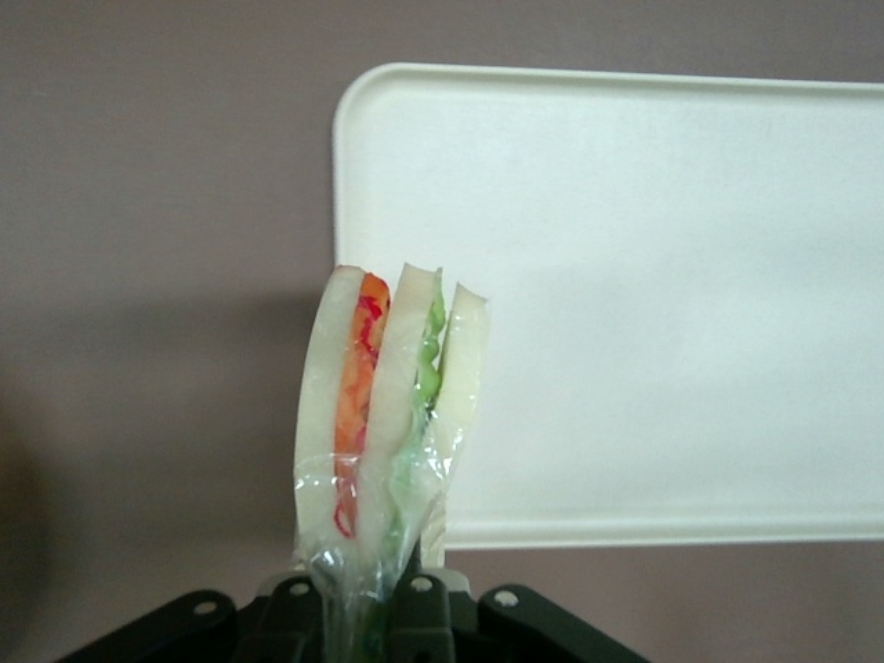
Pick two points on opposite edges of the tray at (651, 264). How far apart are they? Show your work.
Physical size ≈ 27.7 cm
Edges: (608, 73), (608, 544)
Size in the image = 544 - 73 = 471 px
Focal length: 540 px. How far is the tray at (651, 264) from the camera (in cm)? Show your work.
Distance from the camera = focal length · physical size / size in the image = 540 · 27.7 / 471 = 31.8 cm
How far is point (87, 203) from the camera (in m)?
0.280
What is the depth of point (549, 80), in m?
0.281
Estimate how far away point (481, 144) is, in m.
0.285
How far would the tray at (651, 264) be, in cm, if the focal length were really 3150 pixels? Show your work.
Distance from the camera = focal length · physical size / size in the image = 3150 · 27.7 / 471 = 185.3 cm
